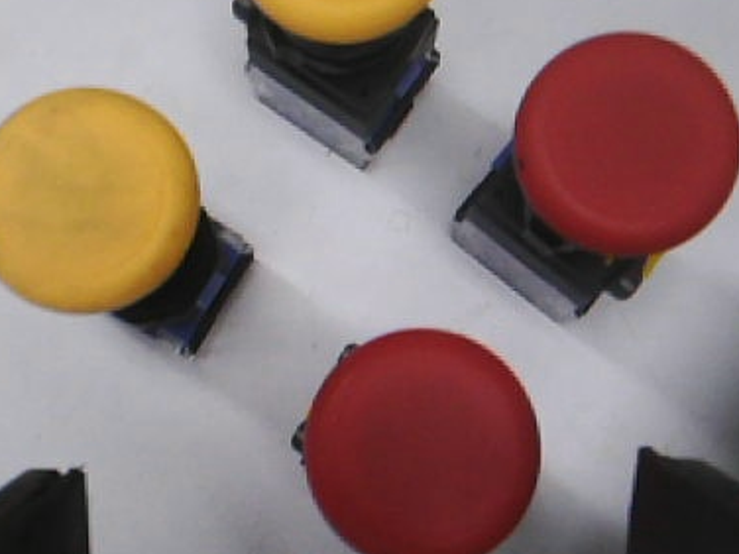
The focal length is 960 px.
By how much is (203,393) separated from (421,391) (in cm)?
8.7

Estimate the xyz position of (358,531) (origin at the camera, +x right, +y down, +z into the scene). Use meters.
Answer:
(-0.002, 0.041, 0.153)

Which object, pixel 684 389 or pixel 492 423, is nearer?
pixel 492 423

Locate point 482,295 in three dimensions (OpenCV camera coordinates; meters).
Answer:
(0.028, 0.005, 0.235)

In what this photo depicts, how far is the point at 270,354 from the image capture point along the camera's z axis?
0.231 metres

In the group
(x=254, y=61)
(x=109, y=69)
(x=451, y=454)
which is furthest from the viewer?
(x=109, y=69)

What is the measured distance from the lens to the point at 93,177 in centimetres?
16.1

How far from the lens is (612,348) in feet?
0.765

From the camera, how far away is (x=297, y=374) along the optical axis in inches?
9.06

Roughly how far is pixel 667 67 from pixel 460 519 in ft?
0.275

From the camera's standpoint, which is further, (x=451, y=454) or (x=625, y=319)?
(x=625, y=319)

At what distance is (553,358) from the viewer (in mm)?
232

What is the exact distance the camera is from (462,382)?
0.157m

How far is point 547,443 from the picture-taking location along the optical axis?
0.750 ft

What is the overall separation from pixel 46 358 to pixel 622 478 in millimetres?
140

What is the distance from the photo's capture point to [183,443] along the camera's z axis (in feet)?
0.742

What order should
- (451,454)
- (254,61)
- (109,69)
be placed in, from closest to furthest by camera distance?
(451,454) → (254,61) → (109,69)

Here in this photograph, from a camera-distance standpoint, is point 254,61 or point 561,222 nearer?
point 561,222

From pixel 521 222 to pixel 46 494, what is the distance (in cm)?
11.9

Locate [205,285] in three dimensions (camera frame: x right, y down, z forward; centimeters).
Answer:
(-3.4, 0.2, 20.2)

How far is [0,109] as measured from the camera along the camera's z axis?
0.240 meters

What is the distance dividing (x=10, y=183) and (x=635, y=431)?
150mm

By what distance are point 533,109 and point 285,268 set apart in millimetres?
89
